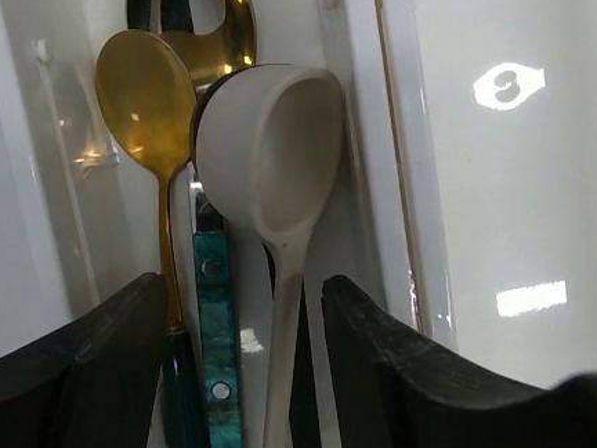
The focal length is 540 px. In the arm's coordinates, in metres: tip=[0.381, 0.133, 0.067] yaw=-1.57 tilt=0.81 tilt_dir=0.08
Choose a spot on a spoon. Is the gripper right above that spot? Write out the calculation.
Spoon: at (143, 82)
Spot straight below the gripper: (259, 257)
Error right in the image ≈ -0.034 m
Error up in the image ≈ 0.058 m
Image right, in the arm's axes = (cos(yaw), sin(yaw)) = (cos(-1.57), sin(-1.57)) = (0.001, -1.000)
Image up, in the arm's axes = (-sin(yaw), cos(yaw)) = (1.000, 0.001)
Move = error right · image right + error up · image up = -0.034 · (0.001, -1.000) + 0.058 · (1.000, 0.001) = (0.058, 0.034) m
Target = tip + move = (0.381, 0.133) + (0.058, 0.034) = (0.439, 0.167) m
Distance to move = √(0.058² + 0.034²) = 0.067 m
Lined up (within 0.02 m)? 0.067 ≥ 0.02, so no
